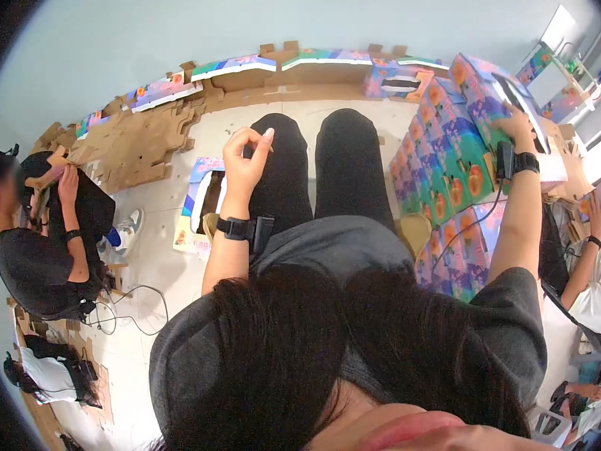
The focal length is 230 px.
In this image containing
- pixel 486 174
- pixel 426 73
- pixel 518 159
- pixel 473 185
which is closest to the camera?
pixel 518 159

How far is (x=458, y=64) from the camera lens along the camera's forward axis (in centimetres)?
38.3

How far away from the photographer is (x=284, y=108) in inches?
47.71

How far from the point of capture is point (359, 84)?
1143mm

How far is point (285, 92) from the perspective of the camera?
123.7cm

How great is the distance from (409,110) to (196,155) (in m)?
1.266

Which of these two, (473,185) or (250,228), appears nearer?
(250,228)

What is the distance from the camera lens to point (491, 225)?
1.446 ft

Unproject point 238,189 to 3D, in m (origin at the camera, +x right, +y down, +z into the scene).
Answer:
(-0.099, -0.057, 0.352)

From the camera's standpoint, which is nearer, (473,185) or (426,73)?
(473,185)

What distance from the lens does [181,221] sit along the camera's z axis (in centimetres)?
79.1

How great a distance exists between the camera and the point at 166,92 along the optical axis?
109.4 centimetres

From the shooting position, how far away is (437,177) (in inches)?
25.22

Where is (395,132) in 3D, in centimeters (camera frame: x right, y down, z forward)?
(55.1, -54.9, 119.0)

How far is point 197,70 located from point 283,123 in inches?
39.56

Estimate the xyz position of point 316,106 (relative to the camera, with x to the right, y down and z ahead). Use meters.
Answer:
(0.081, -0.687, 1.201)

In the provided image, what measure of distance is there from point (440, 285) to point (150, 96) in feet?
6.122

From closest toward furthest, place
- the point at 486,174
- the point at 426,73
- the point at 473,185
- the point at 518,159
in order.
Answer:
the point at 518,159, the point at 486,174, the point at 473,185, the point at 426,73

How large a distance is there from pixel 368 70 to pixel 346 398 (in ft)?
4.462

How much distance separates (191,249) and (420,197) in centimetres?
87.0

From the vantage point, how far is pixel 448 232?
622 millimetres

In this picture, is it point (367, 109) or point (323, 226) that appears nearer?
point (323, 226)

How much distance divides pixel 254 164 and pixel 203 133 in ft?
3.456
